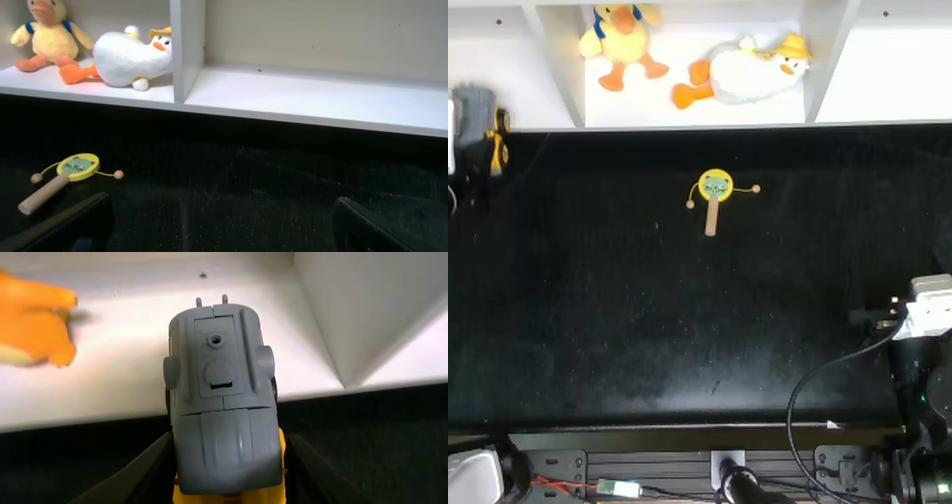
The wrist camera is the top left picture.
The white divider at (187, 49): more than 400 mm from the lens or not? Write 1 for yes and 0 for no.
0
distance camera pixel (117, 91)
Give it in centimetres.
33.0 cm, roughly.
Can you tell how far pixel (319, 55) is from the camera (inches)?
Roughly 17.5 in.
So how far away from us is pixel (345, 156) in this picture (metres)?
About 0.378 m.
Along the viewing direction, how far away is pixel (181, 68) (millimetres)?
It's roughly 291 mm from the lens.
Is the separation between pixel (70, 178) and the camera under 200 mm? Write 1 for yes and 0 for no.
0
